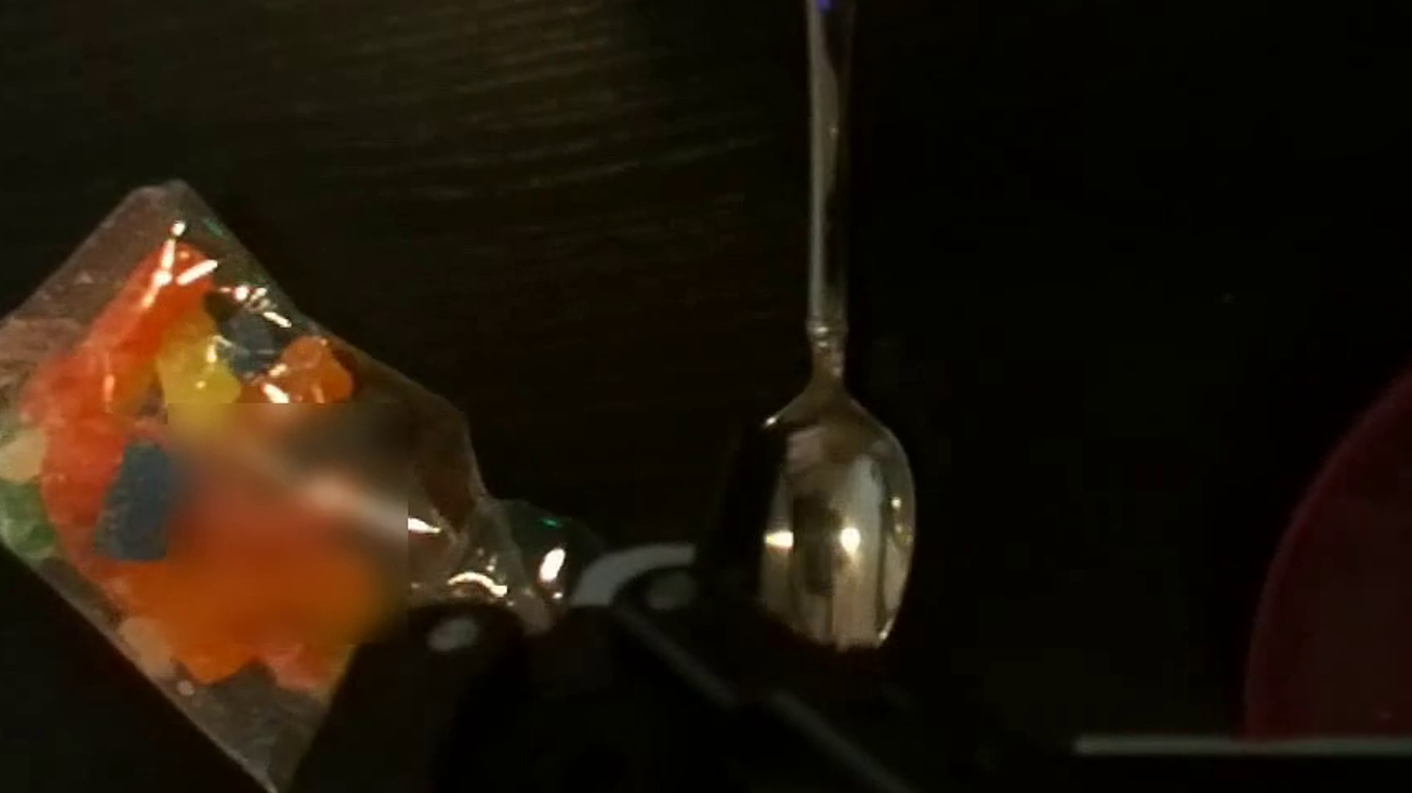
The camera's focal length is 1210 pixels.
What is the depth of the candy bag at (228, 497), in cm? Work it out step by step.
Real size: about 7.6 cm
Edges: (111, 639), (354, 347)
Size in the image = sqrt((354 - 111)^2 + (639 - 347)^2) = 380 px
Distance = focal length * real size / size in the image = 1210 * 7.6 / 380 = 24.2 cm
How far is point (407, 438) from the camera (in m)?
0.230
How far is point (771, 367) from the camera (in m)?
0.230
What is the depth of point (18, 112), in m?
0.217
